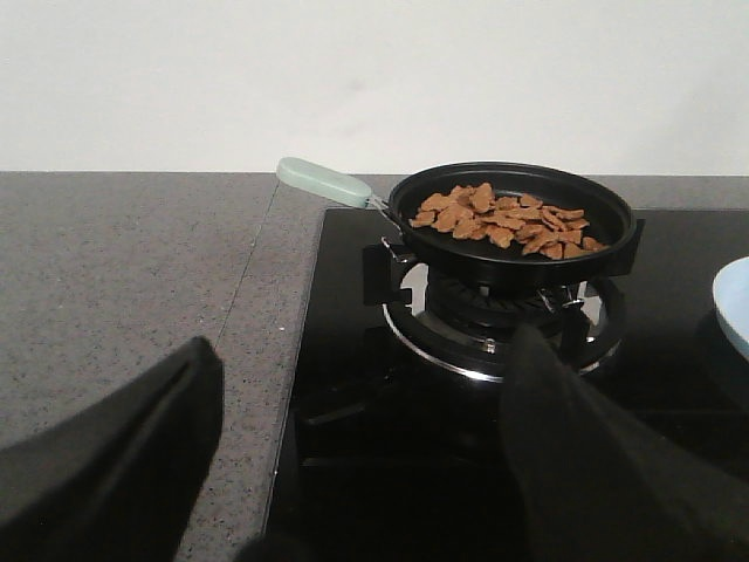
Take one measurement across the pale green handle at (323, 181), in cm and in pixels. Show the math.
Physical span ≈ 6.3 cm
Opposite edges: (277, 166), (369, 197)
Span in pixels = √((369 − 277)² + (197 − 166)²) = 97 px
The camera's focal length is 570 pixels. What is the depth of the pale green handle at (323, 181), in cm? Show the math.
Distance = focal length × physical span ÷ span in pixels = 570 × 6.3 ÷ 97 = 37.0 cm
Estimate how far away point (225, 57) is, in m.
0.61
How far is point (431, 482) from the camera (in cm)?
30.8
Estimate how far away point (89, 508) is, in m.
0.07
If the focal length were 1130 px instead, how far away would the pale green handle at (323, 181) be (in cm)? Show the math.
Distance = focal length × physical span ÷ span in pixels = 1130 × 6.3 ÷ 97 = 73.4 cm
